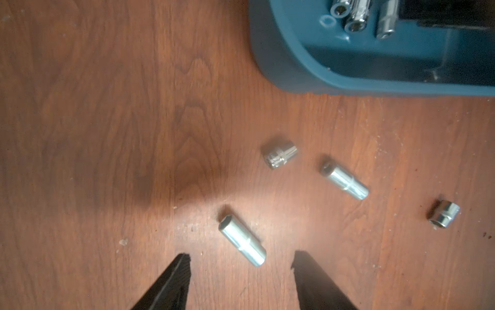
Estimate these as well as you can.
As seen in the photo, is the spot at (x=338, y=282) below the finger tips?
Yes.
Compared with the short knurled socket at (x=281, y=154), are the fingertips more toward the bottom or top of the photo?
The fingertips are nearer the bottom of the photo than the short knurled socket at (x=281, y=154).
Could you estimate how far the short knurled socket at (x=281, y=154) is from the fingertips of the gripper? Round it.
My estimate: 8 cm.
